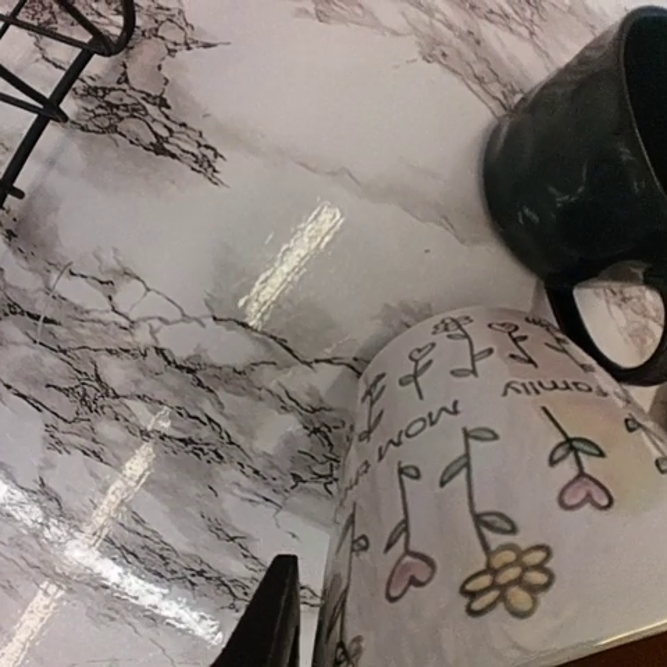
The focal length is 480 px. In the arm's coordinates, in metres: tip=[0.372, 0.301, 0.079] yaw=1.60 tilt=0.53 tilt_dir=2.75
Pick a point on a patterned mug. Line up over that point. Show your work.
Patterned mug: at (525, 524)
Going straight down, the gripper lands at: (332, 572)
Offset right in the picture: about 0.027 m
Offset up in the picture: about 0.018 m
Picture right, in the arm's axes = (cos(yaw), sin(yaw)) = (cos(1.60), sin(1.60)) = (-0.029, 1.000)
Picture up, in the arm's axes = (-sin(yaw), cos(yaw)) = (-1.000, -0.029)
Move = offset right * picture right + offset up * picture up = 0.027 * (-0.029, 1.000) + 0.018 * (-1.000, -0.029) = (-0.019, 0.026) m
Target = tip + move = (0.372, 0.301) + (-0.019, 0.026) = (0.353, 0.327) m
Length of the move = sqrt((-0.019)^2 + 0.026^2) = 0.032 m
Lined up before the move (within 0.02 m)? 0.032 >= 0.02, so no
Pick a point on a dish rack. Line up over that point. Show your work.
Dish rack: at (43, 104)
Going straight down, the gripper lands at: (332, 572)
Offset right in the picture: about -0.086 m
Offset up in the picture: about 0.132 m
Picture right, in the arm's axes = (cos(yaw), sin(yaw)) = (cos(1.60), sin(1.60)) = (-0.029, 1.000)
Picture up, in the arm's axes = (-sin(yaw), cos(yaw)) = (-1.000, -0.029)
Move = offset right * picture right + offset up * picture up = -0.086 * (-0.029, 1.000) + 0.132 * (-1.000, -0.029) = (-0.130, -0.090) m
Target = tip + move = (0.372, 0.301) + (-0.130, -0.090) = (0.242, 0.211) m
Length of the move = sqrt((-0.130)^2 + (-0.090)^2) = 0.158 m
Lined up before the move (within 0.02 m)? 0.158 >= 0.02, so no
